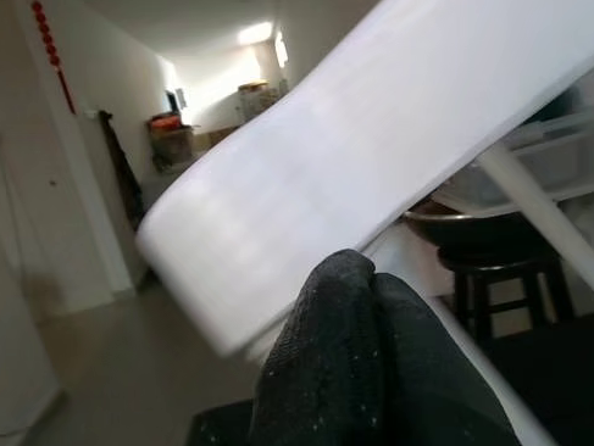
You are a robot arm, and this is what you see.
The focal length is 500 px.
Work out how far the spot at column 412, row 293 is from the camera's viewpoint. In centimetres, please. 8.4 centimetres.
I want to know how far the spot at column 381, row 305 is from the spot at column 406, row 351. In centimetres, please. 1.2 centimetres.
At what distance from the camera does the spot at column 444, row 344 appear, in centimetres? 7.0 centimetres.
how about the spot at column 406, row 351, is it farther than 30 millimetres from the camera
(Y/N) Y.
